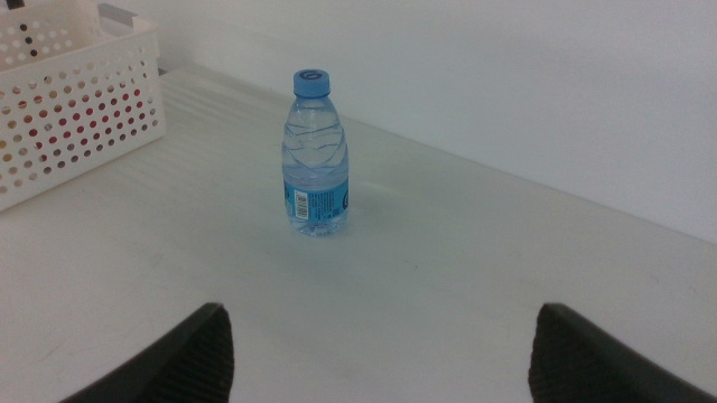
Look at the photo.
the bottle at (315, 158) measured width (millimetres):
62
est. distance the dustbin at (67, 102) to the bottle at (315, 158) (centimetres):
28.8
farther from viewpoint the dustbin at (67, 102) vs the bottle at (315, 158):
dustbin
